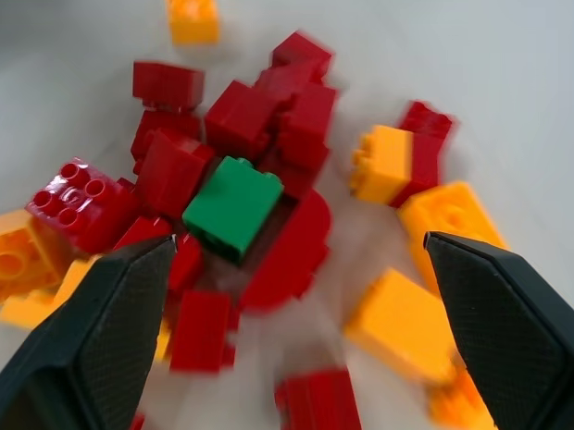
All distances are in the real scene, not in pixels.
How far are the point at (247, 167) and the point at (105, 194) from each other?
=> 5.8 cm
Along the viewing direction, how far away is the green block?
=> 15.0 cm
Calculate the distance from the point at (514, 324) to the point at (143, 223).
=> 12.9 cm
